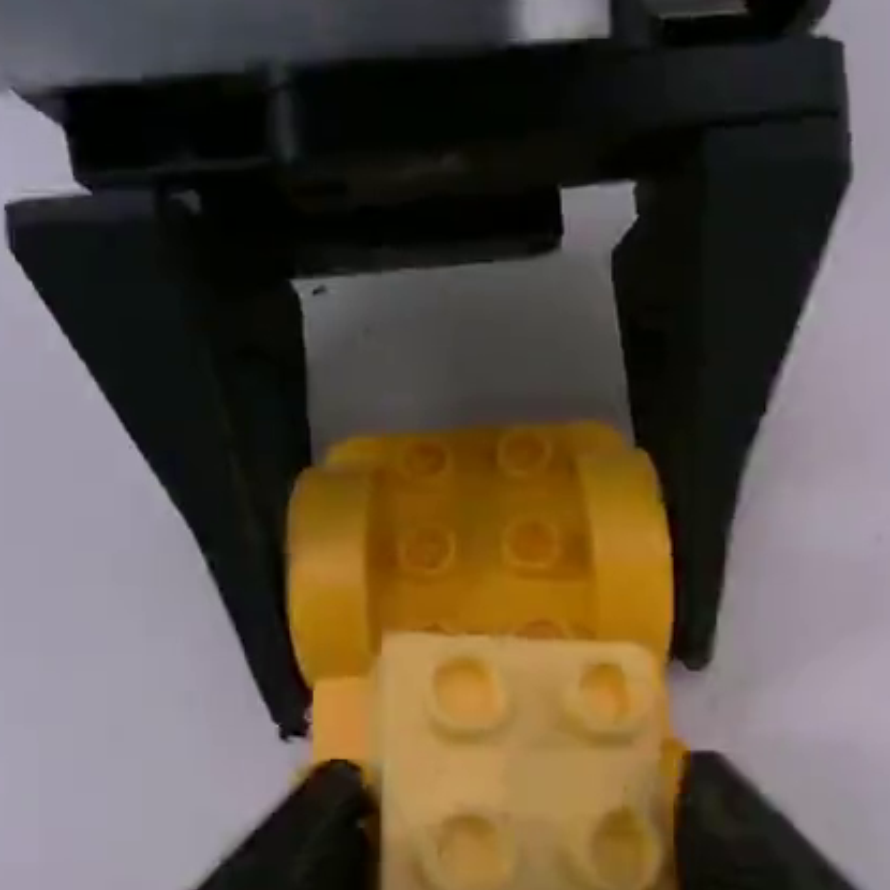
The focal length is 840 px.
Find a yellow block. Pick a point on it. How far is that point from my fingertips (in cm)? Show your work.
Where the fingertips would meet: at (527, 803), depth ≈ 9.5 cm
Yellow block: at (526, 532), depth ≈ 12.9 cm
Forward = object depth - fingertip depth = 12.9 - 9.5 = 3.4 cm
Right of the fingertips ≈ 0.0 cm
Down from the fingertips ≈ -2.9 cm
Total distance = √(forward² + right² + down²) = √(3.4² + 0.0² + (-2.9)²) = 4.5 cm
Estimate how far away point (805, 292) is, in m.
0.11
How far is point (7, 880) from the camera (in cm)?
13.1
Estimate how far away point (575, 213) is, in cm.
19.3
